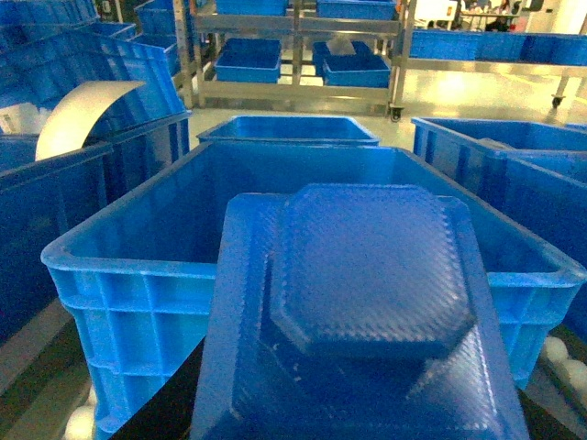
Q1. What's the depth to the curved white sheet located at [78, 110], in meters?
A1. Close to 0.521 m.

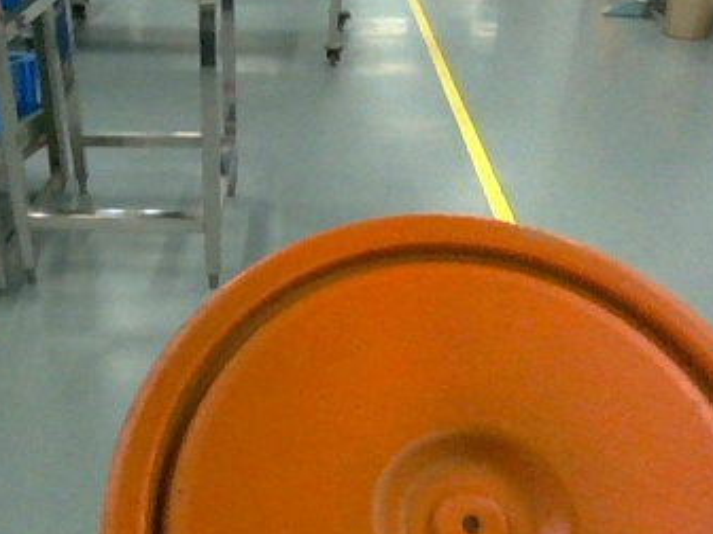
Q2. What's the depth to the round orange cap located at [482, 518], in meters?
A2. Close to 0.072 m.

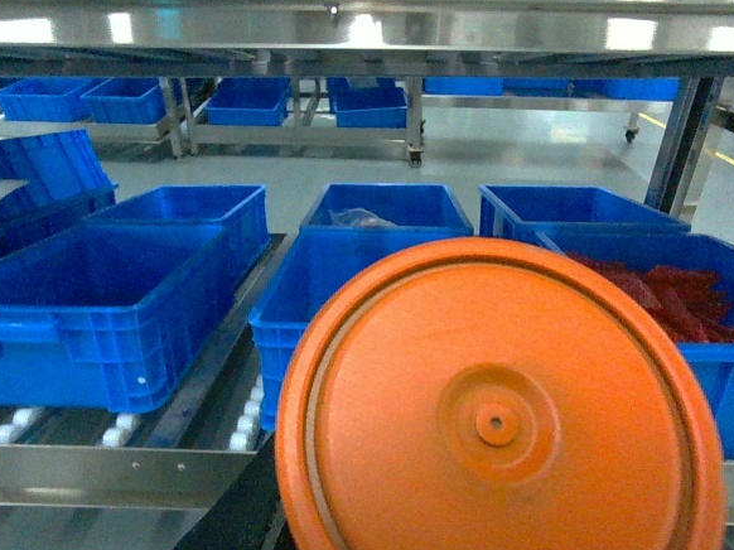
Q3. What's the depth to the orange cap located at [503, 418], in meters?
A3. Close to 0.072 m.

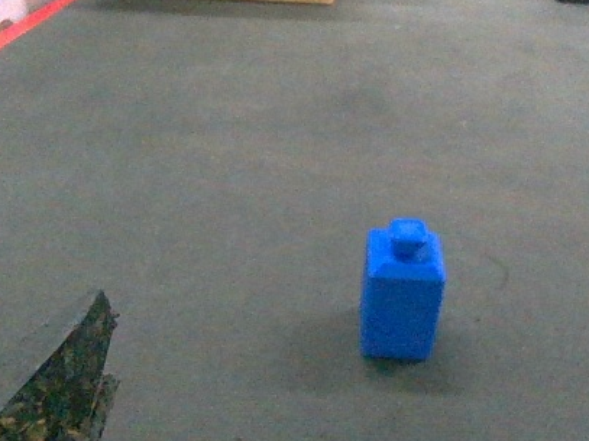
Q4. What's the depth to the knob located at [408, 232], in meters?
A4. Close to 0.342 m.

